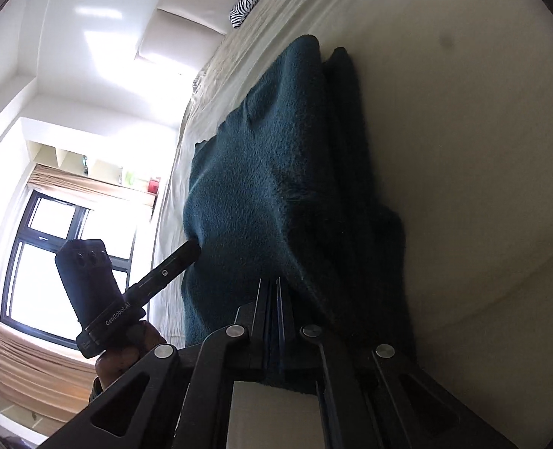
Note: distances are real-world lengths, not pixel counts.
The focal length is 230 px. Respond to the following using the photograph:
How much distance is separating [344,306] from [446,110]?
0.357 ft

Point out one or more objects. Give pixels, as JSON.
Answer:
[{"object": "window", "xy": [38, 290]}]

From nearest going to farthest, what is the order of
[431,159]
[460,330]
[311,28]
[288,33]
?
[460,330] → [431,159] → [311,28] → [288,33]

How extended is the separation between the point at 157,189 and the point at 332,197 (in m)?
2.31

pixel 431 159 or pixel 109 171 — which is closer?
pixel 431 159

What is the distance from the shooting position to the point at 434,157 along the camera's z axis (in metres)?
0.09

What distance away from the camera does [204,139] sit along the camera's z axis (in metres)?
0.54

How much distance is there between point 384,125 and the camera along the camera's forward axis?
0.12 metres

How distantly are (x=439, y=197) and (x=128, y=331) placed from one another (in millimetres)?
251

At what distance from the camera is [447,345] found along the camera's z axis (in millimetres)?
66

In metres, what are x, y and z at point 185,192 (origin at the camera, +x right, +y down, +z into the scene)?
(-0.231, -0.080, 0.554)

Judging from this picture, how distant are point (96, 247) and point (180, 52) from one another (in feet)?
5.15

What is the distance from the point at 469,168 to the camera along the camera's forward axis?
0.241ft

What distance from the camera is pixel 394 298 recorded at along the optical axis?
0.09m

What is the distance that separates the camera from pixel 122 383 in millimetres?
46

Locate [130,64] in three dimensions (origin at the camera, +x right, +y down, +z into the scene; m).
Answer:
(-1.110, -1.210, 1.195)

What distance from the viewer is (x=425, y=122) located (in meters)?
0.10

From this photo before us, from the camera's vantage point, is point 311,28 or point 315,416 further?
point 311,28
